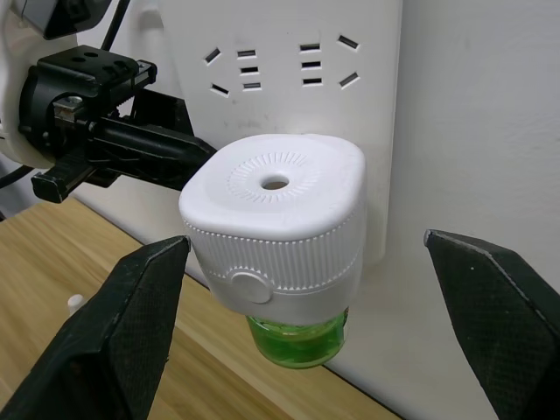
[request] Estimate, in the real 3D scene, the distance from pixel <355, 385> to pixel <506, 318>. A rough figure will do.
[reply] 0.28 meters.
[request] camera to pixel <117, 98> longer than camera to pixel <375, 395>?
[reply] Nope.
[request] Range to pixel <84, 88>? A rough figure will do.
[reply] 0.14 meters.
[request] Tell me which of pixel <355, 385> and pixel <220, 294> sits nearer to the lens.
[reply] Pixel <220, 294>.
